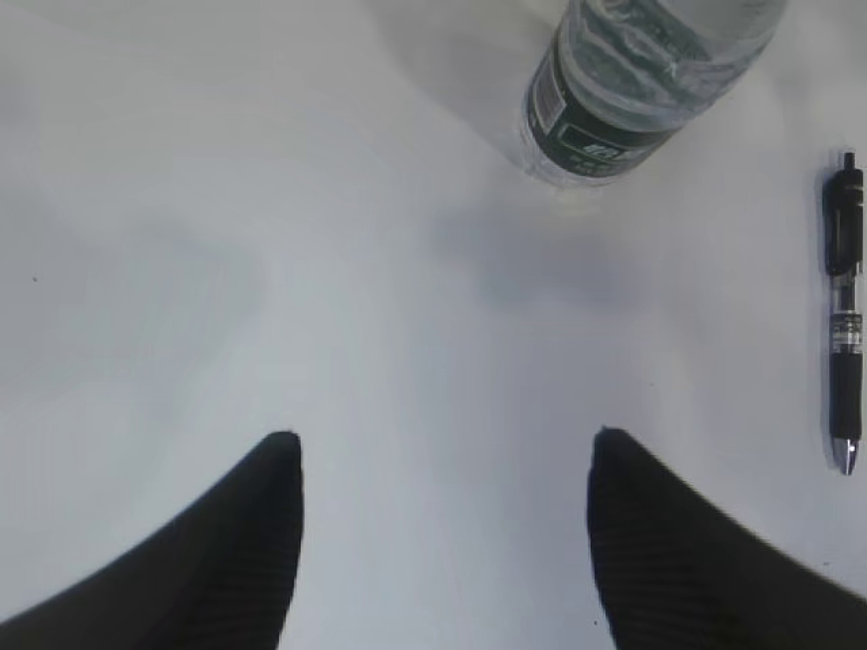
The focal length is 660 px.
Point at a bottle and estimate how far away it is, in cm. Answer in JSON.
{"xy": [630, 68], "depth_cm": 19.2}
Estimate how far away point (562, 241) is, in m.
0.290
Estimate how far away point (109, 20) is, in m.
0.286
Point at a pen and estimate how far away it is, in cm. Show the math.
Pixel: (844, 190)
Endpoints: (843, 169), (843, 473)
Size in pixels = 473 - 169 = 304 px
True size ≈ 13.2 cm
Distance = focal length · true size / size in pixels = 660 · 13.2 / 304 = 28.7 cm
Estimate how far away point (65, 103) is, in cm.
28.1
